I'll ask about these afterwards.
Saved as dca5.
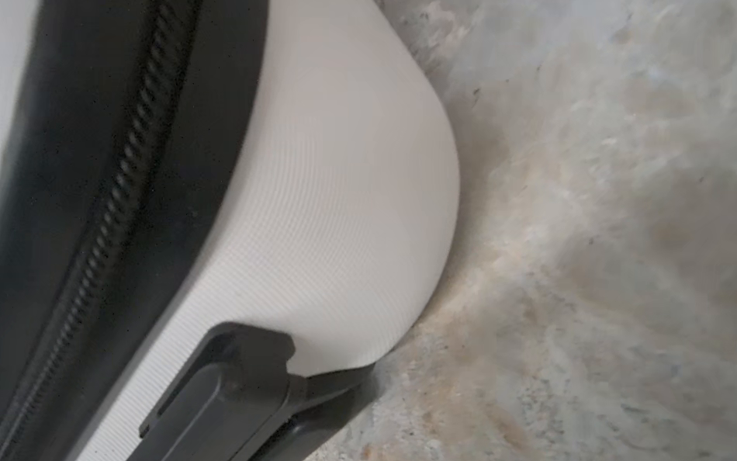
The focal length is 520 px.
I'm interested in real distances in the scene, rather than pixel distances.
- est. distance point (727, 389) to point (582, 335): 1.1 inches.
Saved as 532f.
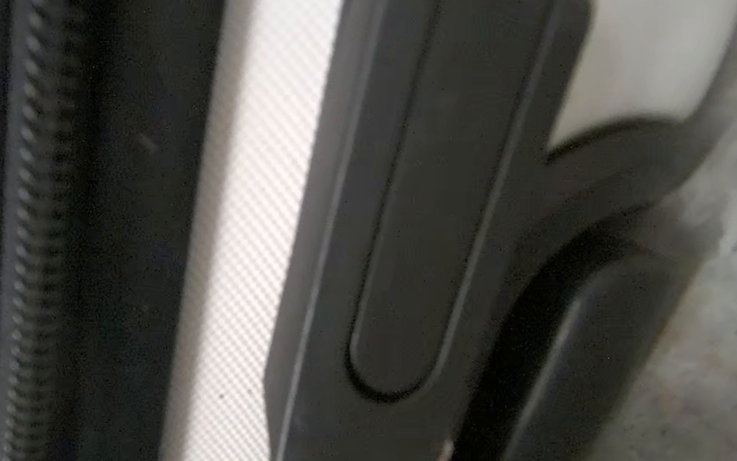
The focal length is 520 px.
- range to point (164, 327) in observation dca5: 3.4 inches.
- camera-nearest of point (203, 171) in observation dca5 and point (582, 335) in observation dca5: Point (203, 171) in observation dca5.
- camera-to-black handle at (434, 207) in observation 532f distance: 2.4 inches.
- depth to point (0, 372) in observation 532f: 2.2 inches.
